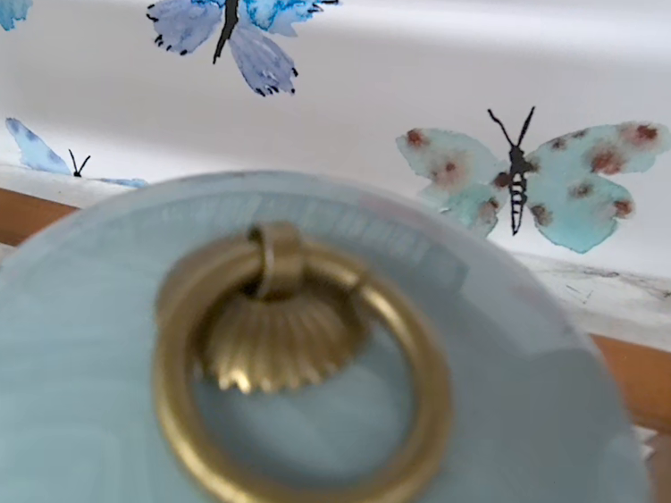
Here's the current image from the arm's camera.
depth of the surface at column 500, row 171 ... 0.40m
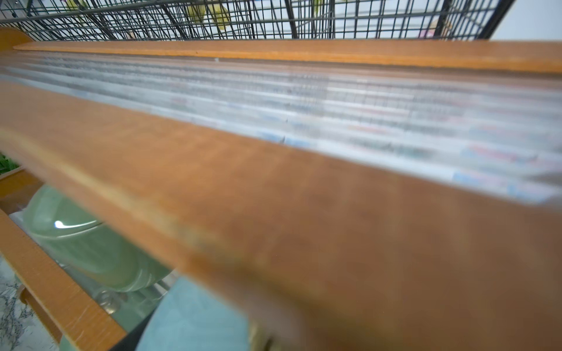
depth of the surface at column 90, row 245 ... 0.11m
